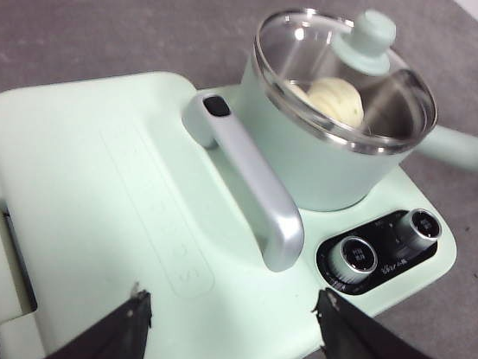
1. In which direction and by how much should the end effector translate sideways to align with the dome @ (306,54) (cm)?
6.4 cm to the right
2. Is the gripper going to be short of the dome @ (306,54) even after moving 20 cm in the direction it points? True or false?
true
